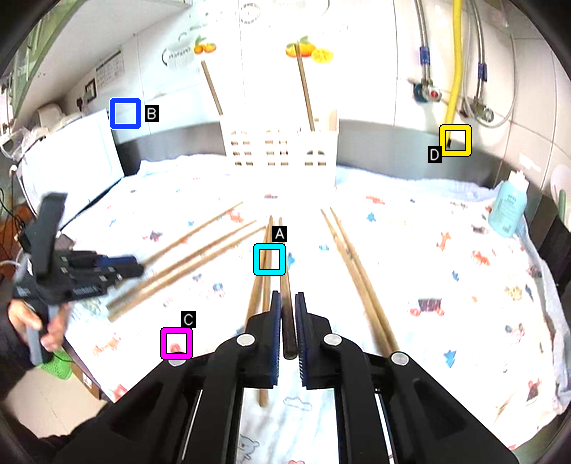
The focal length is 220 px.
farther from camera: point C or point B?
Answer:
Point B is further away.
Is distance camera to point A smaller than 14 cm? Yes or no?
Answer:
no
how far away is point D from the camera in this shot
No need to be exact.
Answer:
Maybe 34 cm.
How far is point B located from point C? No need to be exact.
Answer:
Straight line: 73 cm.
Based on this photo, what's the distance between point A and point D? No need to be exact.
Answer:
The distance is about 47 cm.
